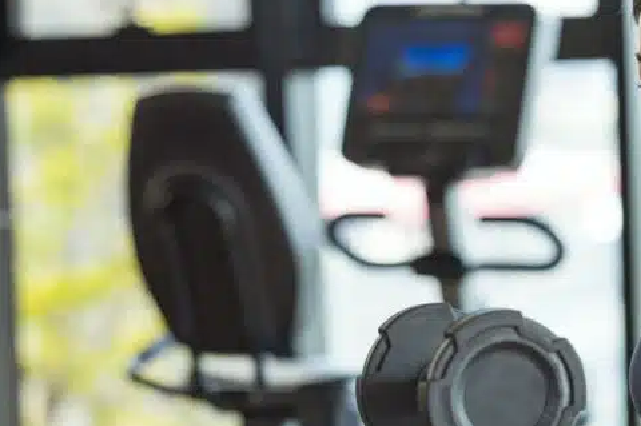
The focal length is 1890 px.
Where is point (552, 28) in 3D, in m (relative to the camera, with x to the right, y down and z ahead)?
(0.47, -0.37, 3.82)

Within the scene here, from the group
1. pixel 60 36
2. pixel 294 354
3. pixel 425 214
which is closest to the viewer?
pixel 294 354

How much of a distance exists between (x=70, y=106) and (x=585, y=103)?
56.6 inches

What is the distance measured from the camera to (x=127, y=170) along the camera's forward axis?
12.1ft

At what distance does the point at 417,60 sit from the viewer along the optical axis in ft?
12.6

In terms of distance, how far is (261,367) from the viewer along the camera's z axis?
11.8ft

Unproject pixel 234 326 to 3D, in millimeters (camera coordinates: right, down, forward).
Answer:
(-161, 213, 3576)

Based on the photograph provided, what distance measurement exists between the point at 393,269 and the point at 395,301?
1176 millimetres

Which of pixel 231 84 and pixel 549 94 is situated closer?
pixel 231 84

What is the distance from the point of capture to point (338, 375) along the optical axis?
11.9 ft

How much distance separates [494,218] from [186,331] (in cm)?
66

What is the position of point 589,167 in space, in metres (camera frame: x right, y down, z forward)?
(0.68, -0.12, 4.75)

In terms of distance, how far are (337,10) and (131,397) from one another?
1.17m

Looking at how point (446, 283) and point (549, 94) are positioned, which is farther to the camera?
point (549, 94)

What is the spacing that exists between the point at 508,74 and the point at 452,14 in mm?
195

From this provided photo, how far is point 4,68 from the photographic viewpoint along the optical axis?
17.2ft

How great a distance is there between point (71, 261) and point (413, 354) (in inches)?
154

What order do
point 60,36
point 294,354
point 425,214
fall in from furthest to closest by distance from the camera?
1. point 60,36
2. point 425,214
3. point 294,354

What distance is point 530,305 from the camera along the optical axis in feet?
16.0

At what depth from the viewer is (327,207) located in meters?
5.10

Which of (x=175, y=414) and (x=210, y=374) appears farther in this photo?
(x=175, y=414)

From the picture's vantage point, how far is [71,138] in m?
5.21

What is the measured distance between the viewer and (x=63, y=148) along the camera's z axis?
204 inches
